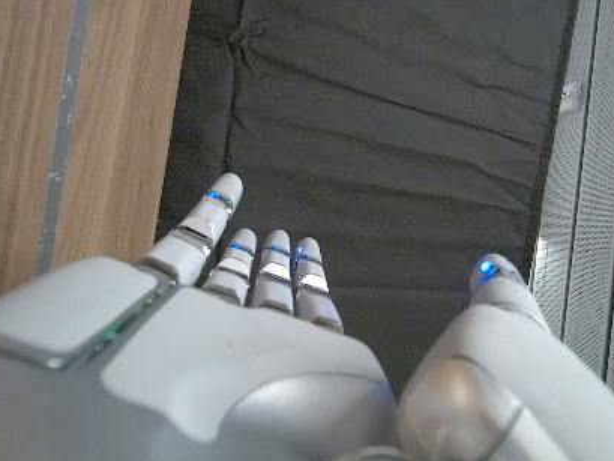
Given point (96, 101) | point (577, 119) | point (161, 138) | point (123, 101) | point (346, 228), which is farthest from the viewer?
point (577, 119)

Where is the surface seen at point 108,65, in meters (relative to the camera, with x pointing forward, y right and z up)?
(0.301, -0.168, 0.131)

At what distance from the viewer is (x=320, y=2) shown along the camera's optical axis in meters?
0.651

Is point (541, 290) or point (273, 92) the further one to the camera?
point (541, 290)

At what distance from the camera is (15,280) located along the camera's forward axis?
228 millimetres

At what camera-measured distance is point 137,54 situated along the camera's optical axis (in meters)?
0.353

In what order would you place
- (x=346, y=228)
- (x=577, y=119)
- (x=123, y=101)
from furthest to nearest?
(x=577, y=119), (x=346, y=228), (x=123, y=101)

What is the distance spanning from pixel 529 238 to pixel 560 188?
0.949 meters

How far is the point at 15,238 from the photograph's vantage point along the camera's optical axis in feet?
0.728

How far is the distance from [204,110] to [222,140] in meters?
0.054

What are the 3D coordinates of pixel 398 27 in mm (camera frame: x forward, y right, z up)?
(696, 199, 403)

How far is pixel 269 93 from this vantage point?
631 mm

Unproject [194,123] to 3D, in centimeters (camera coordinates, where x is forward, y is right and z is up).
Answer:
(59.6, -19.2, 17.1)

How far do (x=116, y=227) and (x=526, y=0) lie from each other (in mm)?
963

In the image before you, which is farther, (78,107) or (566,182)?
(566,182)

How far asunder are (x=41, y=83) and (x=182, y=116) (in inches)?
15.04

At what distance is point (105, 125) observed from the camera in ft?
1.023

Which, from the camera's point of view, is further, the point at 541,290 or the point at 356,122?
the point at 541,290

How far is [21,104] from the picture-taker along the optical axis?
0.689 ft

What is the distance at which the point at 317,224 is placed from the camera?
26.46 inches

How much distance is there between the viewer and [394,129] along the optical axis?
70.4 centimetres

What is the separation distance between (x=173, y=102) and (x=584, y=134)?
170.8 cm

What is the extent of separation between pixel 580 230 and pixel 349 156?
132.0 centimetres
